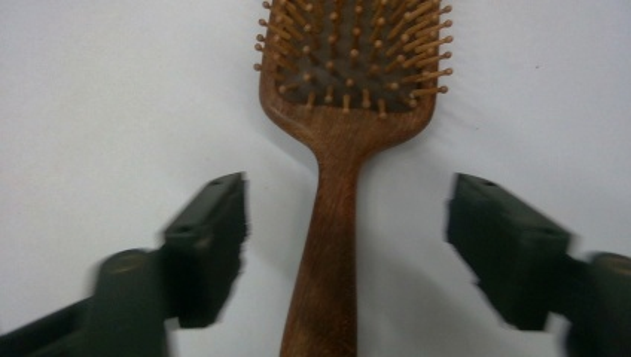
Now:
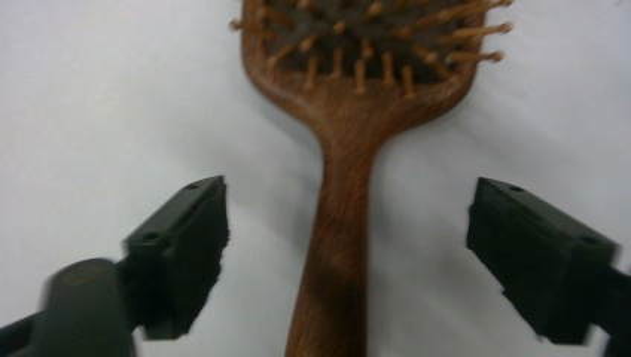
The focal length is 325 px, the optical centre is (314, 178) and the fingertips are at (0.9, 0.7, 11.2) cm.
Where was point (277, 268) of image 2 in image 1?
[278, 267]
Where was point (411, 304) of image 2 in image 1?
[395, 297]
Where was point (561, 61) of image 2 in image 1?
[502, 104]
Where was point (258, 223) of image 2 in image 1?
[265, 227]
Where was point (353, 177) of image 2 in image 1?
[343, 181]
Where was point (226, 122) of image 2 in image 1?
[243, 145]
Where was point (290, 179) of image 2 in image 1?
[293, 190]
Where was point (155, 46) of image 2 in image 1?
[193, 91]
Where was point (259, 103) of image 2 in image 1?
[269, 129]
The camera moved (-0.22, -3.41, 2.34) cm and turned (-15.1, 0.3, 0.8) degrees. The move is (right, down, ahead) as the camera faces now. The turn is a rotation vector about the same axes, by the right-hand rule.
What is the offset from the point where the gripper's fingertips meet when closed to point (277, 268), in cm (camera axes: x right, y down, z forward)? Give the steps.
Match in image 1: (278, 267)
Lens distortion: small
With the camera's turn undone = (278, 267) rotated by (15.1, -0.3, -0.8) degrees = (278, 180)
Shift in y = 180 - 268 = -88 px
Pixels from centre = 180 - 178 = 2 px
Depth = (focal length * move down - pixels from centre * move ahead) / shift = (325 * (-3.41) - 2 * 2.34) / (-88) = (-1108.25 - 4.68) / (-88) = -1112.93 / (-88) = 12.6 cm
Right of the camera = (x - centre x) * depth / focal length = (277 - 314) * 12.6 / 325 = -1.4 cm
Down from the camera = (y - centre y) * depth / focal length = (268 - 178) * 12.6 / 325 = 3.5 cm
From the fingertips = (right, down, depth) - fingertips = (-1.4, 3.5, 12.6) - (0.9, 0.7, 11.2) = (-2.3, 2.8, 1.4) cm
Would closing now pinch that exact spot? no
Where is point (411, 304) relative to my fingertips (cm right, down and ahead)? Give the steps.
Match in image 1: (395, 297)
Lens distortion: small
With the camera's turn undone = (395, 297) rotated by (15.1, -0.3, -0.8) degrees = (390, 205)
Shift in y = 205 - 304 = -99 px
Pixels from centre = 205 - 178 = 27 px
Depth = (focal length * move down - pixels from centre * move ahead) / shift = (325 * (-3.41) - 27 * 2.34) / (-99) = (-1108.25 - 63.18) / (-99) = -1171.43 / (-99) = 11.8 cm
Right of the camera = (x - centre x) * depth / focal length = (411 - 314) * 11.8 / 325 = 3.5 cm
Down from the camera = (y - centre y) * depth / focal length = (304 - 178) * 11.8 / 325 = 4.6 cm
From the fingertips = (right, down, depth) - fingertips = (3.5, 4.6, 11.8) - (0.9, 0.7, 11.2) = (2.6, 3.9, 0.6) cm
Would closing now pinch that exact spot? no
